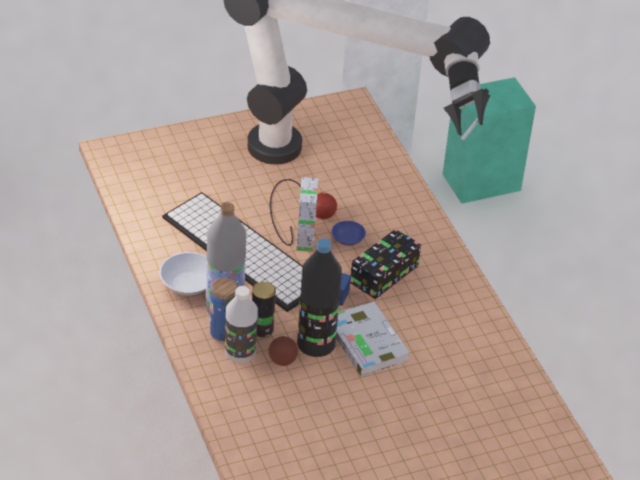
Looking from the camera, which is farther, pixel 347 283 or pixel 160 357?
pixel 160 357

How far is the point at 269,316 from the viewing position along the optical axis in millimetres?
3931

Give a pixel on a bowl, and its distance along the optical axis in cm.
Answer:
[185,273], 411.0 cm

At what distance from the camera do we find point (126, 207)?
4274mm

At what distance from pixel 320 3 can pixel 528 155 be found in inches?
71.64

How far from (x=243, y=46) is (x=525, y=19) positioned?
1.052 m

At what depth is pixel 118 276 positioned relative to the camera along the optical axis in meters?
5.293

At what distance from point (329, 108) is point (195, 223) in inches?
23.15

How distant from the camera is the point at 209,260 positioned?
3908 millimetres

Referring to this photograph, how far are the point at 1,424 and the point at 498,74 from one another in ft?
7.455

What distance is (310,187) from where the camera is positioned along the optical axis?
4124 millimetres

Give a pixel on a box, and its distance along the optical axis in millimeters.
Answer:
(385, 263), 4073 millimeters

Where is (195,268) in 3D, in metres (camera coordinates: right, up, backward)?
(-0.293, -0.067, -4.114)

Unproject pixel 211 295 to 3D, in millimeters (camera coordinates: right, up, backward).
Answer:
(-241, -123, -3882)

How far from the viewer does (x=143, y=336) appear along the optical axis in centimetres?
511.6

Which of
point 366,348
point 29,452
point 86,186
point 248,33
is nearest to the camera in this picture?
point 366,348

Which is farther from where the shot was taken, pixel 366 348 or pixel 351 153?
pixel 351 153

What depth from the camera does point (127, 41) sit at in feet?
20.214

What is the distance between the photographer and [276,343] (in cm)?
388.0
